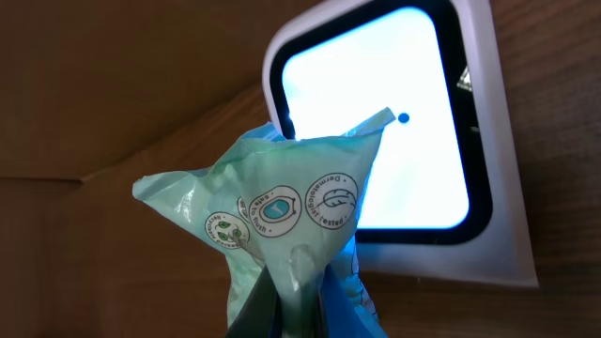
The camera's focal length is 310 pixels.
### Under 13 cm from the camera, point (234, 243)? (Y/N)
Y

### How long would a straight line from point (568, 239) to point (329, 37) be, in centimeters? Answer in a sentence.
Measured point to point, point (568, 239) and point (329, 37) are 13.3 cm apart.

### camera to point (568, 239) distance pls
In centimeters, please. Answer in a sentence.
Point (568, 239) sits 13.0 cm from the camera.

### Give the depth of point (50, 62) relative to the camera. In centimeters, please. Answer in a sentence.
Point (50, 62) sits 22.2 cm from the camera.

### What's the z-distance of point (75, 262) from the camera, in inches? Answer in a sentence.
The distance from the camera to point (75, 262) is 21.1 in.

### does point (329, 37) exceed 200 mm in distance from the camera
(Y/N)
N

